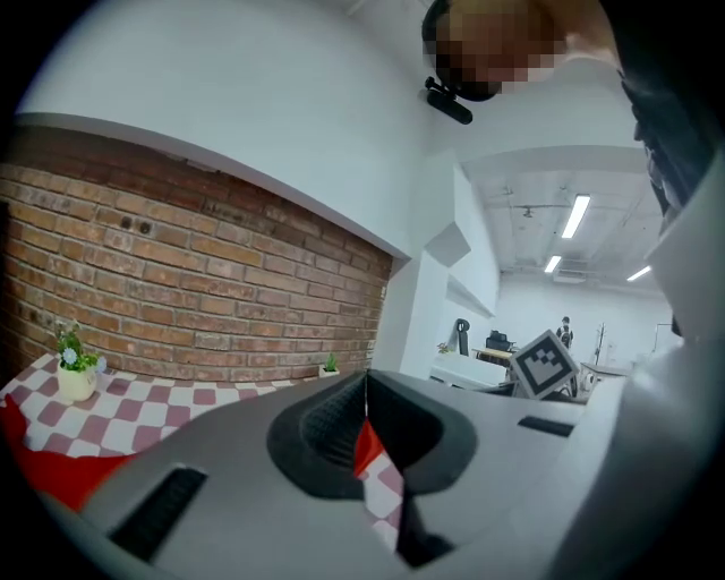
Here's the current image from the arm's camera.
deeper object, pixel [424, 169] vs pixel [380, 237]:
Pixel [424, 169].
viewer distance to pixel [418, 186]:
91.7 centimeters.
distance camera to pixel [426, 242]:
85.3 centimeters.
